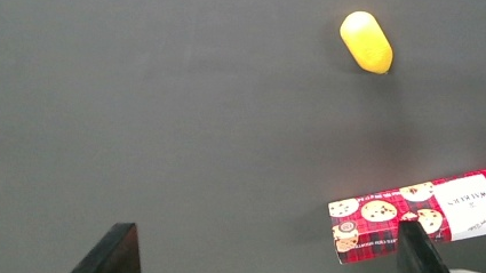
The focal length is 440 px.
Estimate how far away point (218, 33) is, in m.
0.579
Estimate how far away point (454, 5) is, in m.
0.570
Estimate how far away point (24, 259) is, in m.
0.652
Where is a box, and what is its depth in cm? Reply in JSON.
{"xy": [468, 206], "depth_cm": 54.9}
